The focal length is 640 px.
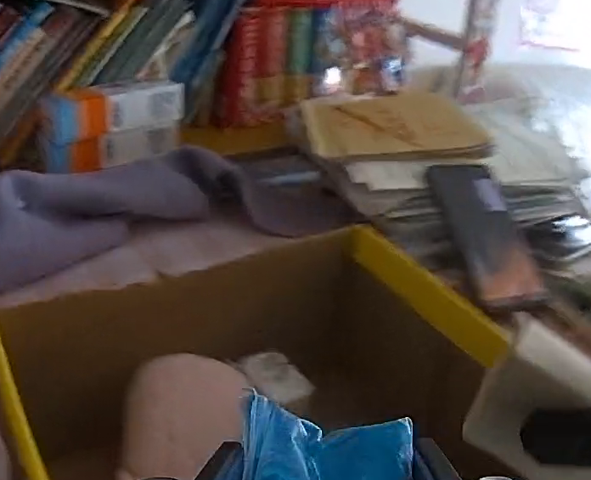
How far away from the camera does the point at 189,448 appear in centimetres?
30.3

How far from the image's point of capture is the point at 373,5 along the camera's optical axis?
0.798m

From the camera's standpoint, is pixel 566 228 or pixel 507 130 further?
pixel 507 130

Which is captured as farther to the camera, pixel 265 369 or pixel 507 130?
pixel 507 130

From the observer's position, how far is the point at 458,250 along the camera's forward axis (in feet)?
1.827

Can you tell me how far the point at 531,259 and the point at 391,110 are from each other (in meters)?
0.229

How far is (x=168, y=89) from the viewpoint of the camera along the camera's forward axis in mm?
663

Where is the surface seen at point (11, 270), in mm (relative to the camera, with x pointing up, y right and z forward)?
(-22, -243, 504)

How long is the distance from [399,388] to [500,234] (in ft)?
0.776

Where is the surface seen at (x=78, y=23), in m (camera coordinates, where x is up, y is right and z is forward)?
(0.236, -0.234, 0.629)

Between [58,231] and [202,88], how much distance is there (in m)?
0.285

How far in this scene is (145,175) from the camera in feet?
2.002

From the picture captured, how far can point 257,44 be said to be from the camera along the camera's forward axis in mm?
754

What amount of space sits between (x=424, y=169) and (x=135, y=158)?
1.002 feet

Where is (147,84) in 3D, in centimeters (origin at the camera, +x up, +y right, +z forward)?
(16.9, -16.0, 65.9)

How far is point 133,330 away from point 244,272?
0.242 feet

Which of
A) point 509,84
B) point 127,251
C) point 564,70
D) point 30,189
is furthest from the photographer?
point 564,70

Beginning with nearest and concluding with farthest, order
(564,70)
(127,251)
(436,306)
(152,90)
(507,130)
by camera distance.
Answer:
(436,306), (127,251), (152,90), (507,130), (564,70)

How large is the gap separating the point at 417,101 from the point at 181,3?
0.957 ft

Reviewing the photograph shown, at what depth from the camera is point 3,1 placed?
0.573m

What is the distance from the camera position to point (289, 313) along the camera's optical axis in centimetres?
40.4

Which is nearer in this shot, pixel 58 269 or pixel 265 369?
pixel 265 369

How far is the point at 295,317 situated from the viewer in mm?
407
